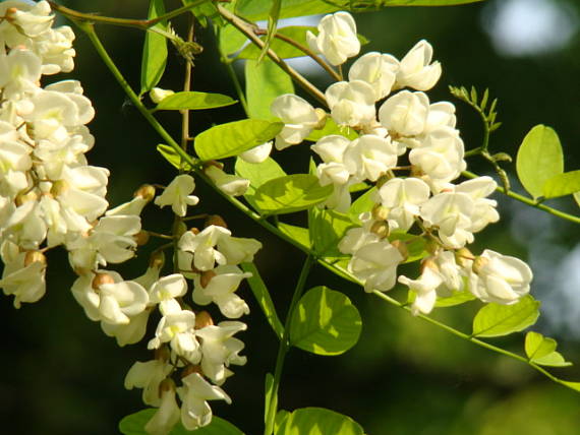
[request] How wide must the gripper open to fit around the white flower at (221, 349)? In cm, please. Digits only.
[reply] 1.5
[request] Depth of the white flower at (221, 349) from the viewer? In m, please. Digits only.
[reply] 0.443
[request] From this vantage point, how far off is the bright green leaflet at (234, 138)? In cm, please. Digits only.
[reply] 44.1
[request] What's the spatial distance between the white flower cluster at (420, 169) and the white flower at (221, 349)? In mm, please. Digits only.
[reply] 89
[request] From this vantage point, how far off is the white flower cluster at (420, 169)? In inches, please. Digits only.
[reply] 16.8
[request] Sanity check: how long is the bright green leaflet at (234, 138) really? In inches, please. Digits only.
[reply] 1.2
